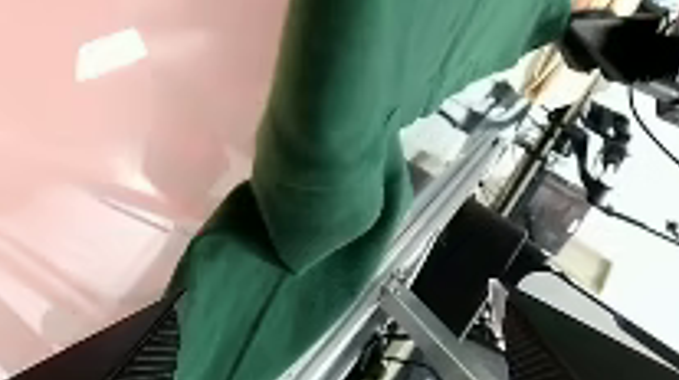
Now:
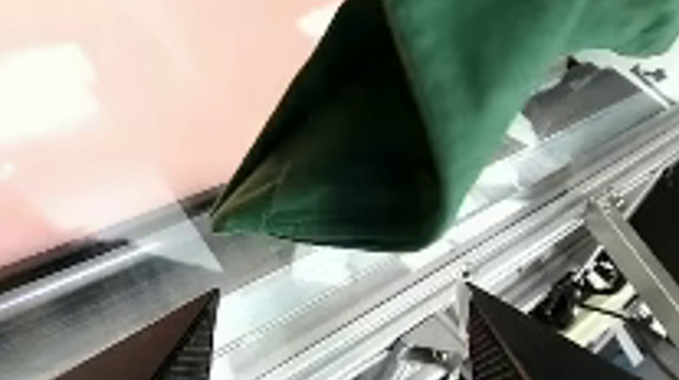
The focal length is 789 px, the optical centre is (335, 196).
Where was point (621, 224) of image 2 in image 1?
[411, 301]
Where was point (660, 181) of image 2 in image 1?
[436, 245]
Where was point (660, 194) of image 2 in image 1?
[439, 252]
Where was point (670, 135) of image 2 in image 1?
[438, 202]
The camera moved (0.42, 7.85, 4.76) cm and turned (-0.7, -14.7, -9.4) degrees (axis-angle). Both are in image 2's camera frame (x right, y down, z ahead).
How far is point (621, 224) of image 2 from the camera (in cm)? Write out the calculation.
Match in image 1: (411, 301)
Lens distortion: small
With the camera's turn undone = (411, 301) rotated by (0.7, 14.7, 9.4) degrees = (605, 326)
Parallax in y = 326 - 224 = 102 px
Pixels from centre = 326 - 196 = 130 px
Depth = (focal length × move down - pixels from centre × move ahead) / parallax = (789 × 7.85 - 130 × 4.76) / 102 = (6193.65 - 618.8) / 102 = 5574.85 / 102 = 54.7 cm
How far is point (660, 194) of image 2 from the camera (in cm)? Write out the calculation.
Match in image 1: (439, 252)
Lens distortion: small
With the camera's turn undone = (439, 252) rotated by (0.7, 14.7, 9.4) degrees = (645, 281)
Parallax in y = 281 - 194 = 87 px
Pixels from centre = 281 - 196 = 85 px
Depth = (focal length × move down - pixels from centre × move ahead) / parallax = (789 × 7.85 - 85 × 4.76) / 87 = (6193.65 - 404.6) / 87 = 5789.05 / 87 = 66.5 cm
